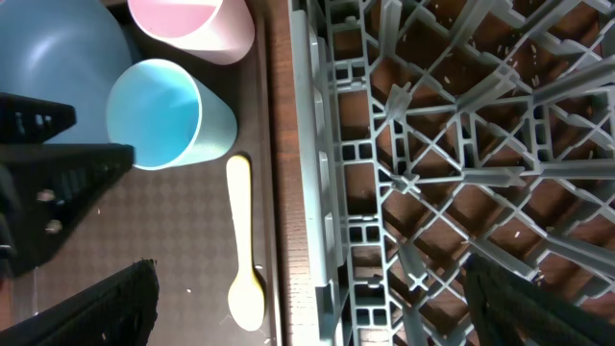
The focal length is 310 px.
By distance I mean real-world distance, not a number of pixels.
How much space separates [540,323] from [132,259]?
0.34 meters

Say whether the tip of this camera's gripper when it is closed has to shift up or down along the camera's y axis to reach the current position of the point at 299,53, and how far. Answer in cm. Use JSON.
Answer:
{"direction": "up", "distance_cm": 10.2}

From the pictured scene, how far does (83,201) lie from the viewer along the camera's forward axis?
0.18 meters

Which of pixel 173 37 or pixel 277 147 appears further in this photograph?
pixel 277 147

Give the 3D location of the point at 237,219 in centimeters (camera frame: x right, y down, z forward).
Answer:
(-6.1, 4.4, 28.3)

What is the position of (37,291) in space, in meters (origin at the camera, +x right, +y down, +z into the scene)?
(-0.292, 0.132, 0.338)

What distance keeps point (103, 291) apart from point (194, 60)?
0.878 ft

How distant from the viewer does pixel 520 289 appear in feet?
0.24

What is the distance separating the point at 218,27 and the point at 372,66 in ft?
0.40

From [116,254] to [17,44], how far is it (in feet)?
0.77

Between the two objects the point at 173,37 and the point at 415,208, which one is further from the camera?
the point at 415,208

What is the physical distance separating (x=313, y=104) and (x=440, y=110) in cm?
11.7

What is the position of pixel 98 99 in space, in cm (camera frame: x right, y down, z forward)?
(-21.3, -7.4, 32.0)

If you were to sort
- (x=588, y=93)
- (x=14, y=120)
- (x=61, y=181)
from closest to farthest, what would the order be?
1. (x=61, y=181)
2. (x=14, y=120)
3. (x=588, y=93)

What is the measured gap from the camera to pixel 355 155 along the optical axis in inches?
10.06

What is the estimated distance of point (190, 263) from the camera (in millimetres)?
297

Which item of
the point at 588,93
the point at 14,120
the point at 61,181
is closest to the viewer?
the point at 61,181

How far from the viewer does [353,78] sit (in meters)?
0.25

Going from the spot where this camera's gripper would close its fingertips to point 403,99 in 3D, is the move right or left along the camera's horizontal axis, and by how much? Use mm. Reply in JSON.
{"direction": "right", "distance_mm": 57}

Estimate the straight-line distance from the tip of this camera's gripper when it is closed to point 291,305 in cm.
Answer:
19.9

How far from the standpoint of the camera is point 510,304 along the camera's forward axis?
0.07m

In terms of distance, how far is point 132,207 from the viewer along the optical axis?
31.2 centimetres

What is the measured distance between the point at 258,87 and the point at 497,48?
19.9cm

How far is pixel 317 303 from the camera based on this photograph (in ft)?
0.59

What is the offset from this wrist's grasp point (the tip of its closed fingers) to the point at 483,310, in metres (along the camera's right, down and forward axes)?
(0.050, 0.004, -0.009)

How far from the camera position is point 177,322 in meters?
0.30

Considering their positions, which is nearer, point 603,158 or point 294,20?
point 294,20
